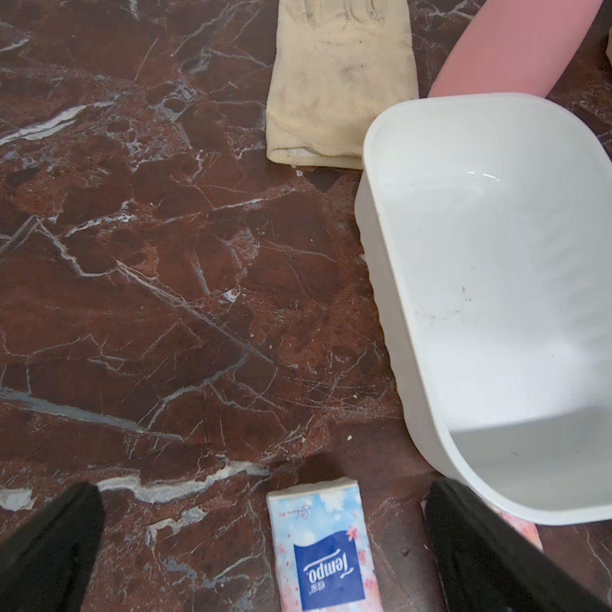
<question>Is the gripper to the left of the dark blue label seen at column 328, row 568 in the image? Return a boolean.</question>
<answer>true</answer>
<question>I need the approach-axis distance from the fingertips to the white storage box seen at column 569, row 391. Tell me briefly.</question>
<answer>12.4 cm from the fingertips.</answer>
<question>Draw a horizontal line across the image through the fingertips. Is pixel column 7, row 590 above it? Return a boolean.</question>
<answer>False.</answer>
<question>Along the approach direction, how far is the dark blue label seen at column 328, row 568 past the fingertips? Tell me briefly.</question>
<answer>3.8 cm or so.</answer>
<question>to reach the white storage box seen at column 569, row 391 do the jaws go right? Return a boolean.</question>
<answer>true</answer>
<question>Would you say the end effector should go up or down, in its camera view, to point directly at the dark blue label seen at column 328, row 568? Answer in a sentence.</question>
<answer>Shift down, then it points at the dark blue label seen at column 328, row 568.</answer>
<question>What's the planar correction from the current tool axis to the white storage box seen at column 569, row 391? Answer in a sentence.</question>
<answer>To line the gripper up with the white storage box seen at column 569, row 391 in its own frame, it should move 21.3 cm to the right and 6.9 cm down.</answer>
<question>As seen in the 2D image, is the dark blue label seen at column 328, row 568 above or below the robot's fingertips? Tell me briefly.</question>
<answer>The dark blue label seen at column 328, row 568 appears below the robot's fingertips in the 2D image.</answer>
